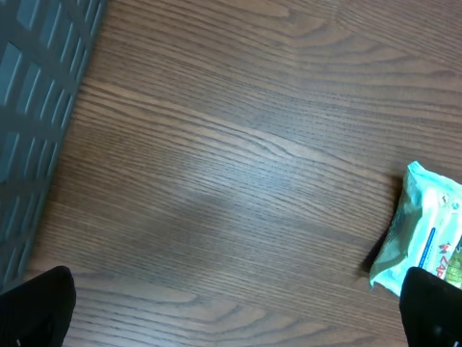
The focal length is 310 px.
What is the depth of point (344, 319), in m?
0.307
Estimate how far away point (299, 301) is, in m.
0.301
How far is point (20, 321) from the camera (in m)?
0.071
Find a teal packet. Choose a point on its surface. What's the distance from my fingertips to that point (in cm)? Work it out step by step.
Where the fingertips would meet: pixel (229, 285), depth: about 9.5 cm
Teal packet: pixel (437, 201), depth: about 28.5 cm
Ahead = object depth - fingertip depth = 28.5 - 9.5 = 19.0 cm
Right of the fingertips: about 18.9 cm
Down from the fingertips: about -0.9 cm
Straight-line distance = sqrt(ahead^2 + right^2 + down^2) = sqrt(19.0^2 + 18.9^2 + (-0.9)^2) = 26.8 cm
